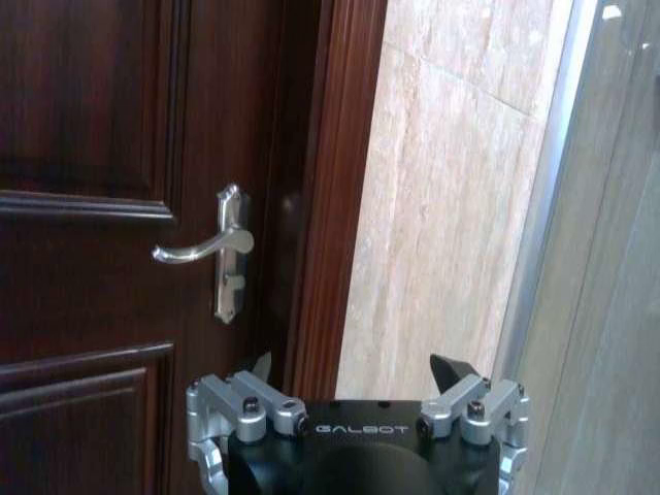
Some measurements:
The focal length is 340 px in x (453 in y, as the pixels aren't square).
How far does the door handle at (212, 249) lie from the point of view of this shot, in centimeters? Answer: That's 40.7 cm.
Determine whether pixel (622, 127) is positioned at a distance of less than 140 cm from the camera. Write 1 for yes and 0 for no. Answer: 1
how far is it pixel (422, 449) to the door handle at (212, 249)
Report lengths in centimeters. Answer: Close to 34.3 cm.
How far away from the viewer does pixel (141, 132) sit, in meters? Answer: Around 0.384 m.
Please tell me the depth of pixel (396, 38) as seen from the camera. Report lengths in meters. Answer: It's roughly 0.444 m from the lens.
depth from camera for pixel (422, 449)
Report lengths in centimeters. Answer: About 11.9 cm.
